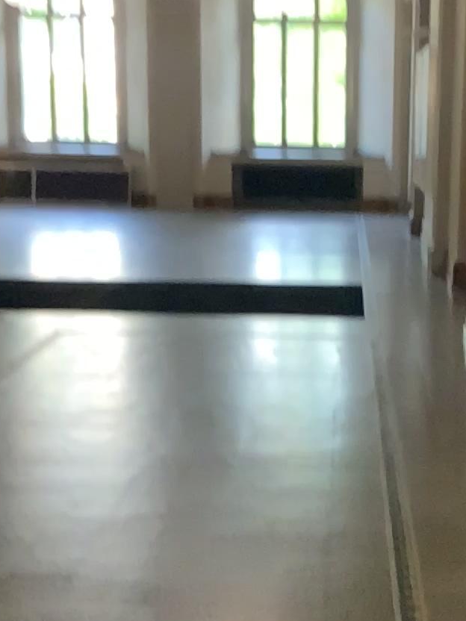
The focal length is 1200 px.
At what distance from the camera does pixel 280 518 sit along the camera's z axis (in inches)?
168

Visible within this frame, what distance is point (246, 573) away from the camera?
3.78m

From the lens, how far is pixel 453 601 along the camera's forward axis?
353cm

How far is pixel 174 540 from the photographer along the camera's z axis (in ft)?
13.4
